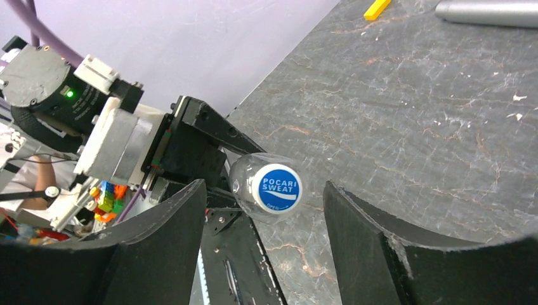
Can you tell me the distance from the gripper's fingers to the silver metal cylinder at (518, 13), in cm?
Approx. 38.2 cm.
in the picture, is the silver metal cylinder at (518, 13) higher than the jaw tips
Yes.
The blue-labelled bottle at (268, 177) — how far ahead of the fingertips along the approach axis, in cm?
Approx. 0.9 cm.
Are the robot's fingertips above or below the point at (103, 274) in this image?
Above.
